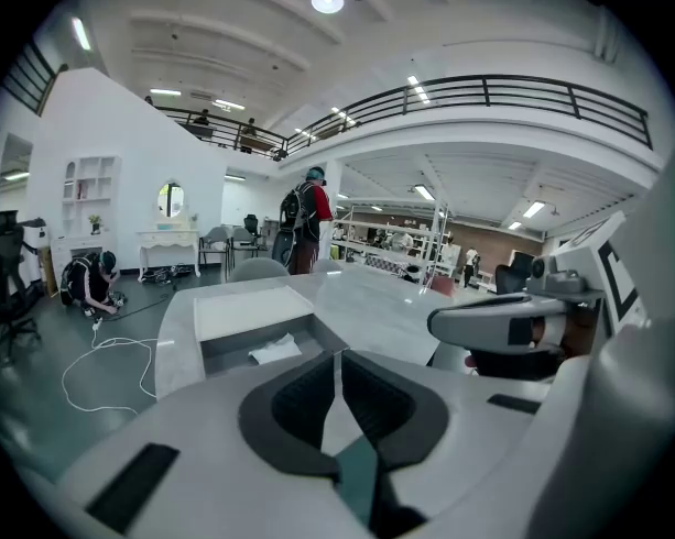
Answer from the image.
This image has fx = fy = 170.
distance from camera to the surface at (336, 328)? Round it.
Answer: Depth: 0.4 metres.
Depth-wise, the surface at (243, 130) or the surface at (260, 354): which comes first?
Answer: The surface at (260, 354), by the look of it.
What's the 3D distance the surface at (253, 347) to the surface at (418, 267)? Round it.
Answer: Best guess: 2.5 metres.
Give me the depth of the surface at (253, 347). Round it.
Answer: It's about 0.3 metres away.
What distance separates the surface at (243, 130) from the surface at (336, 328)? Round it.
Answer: Roughly 5.7 metres.
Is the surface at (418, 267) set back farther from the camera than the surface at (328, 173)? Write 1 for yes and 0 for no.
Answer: 0
